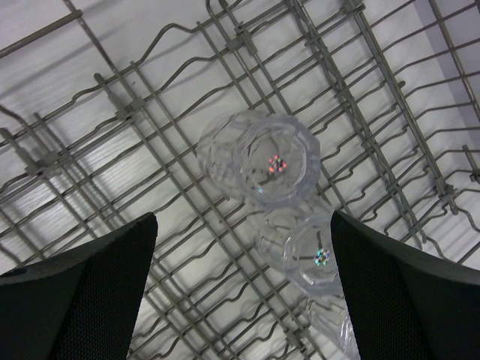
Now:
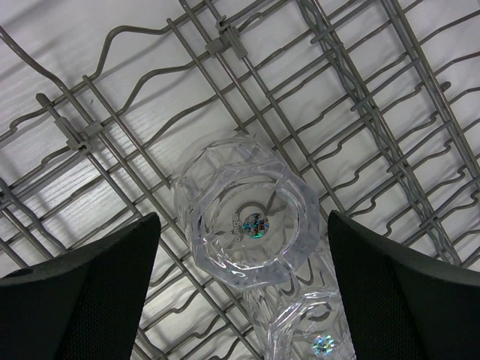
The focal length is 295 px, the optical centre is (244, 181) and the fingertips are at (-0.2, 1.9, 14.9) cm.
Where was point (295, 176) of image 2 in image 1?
[304, 130]
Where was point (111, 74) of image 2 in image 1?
[151, 61]
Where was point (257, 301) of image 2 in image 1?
[274, 227]
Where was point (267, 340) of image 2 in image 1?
[282, 258]
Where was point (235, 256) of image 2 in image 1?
[263, 187]
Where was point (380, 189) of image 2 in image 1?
[356, 161]
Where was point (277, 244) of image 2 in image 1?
[291, 180]
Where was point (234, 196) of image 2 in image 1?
[263, 144]
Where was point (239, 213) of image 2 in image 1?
[266, 156]
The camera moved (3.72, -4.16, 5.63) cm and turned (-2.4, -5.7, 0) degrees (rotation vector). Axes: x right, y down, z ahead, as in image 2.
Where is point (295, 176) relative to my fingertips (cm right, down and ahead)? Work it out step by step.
Same point in image 1: (304, 130)
Lens distortion: small
With the camera's turn undone = (304, 130) rotated by (2.4, 5.7, 0) degrees = (336, 116)
Shift in y = 116 - 176 = -60 px
Pixels from centre = 116 - 181 = -65 px
Depth = (focal length * move down - pixels from centre * move ahead) / shift = (295 * (-4.16) - (-65) * 5.63) / (-60) = (-1227.2 - (-365.95)) / (-60) = -861.25 / (-60) = 14.4 cm
Right of the camera = (x - centre x) * depth / focal length = (295 - 244) * 14.4 / 295 = 2.5 cm
Down from the camera = (y - centre y) * depth / focal length = (176 - 181) * 14.4 / 295 = -0.2 cm
Offset = (right, down, depth) - fingertips = (2.5, -0.2, 14.4) - (-0.2, 1.9, 14.9) = (2.7, -2.1, -0.5) cm
Would the fingertips close on that exact spot? maybe
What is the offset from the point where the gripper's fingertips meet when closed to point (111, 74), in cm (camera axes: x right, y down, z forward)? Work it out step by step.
Same point in image 1: (151, 61)
Lens distortion: small
With the camera's turn undone = (151, 61) rotated by (2.4, 5.7, 0) degrees = (181, 50)
Shift in x = 181 - 111 = 70 px
Pixels from centre = 181 - 244 = -63 px
Depth = (focal length * move right - pixels from centre * move ahead) / shift = (295 * 3.72 - (-63) * 5.63) / 70 = (1097.4 - (-354.69)) / 70 = 1452.09 / 70 = 20.7 cm
Right of the camera = (x - centre x) * depth / focal length = (111 - 244) * 20.7 / 295 = -9.3 cm
Down from the camera = (y - centre y) * depth / focal length = (74 - 181) * 20.7 / 295 = -7.5 cm
Offset = (right, down, depth) - fingertips = (-9.3, -7.5, 20.7) - (-0.2, 1.9, 14.9) = (-9.1, -9.4, 5.8) cm
Would the fingertips close on that exact spot? no
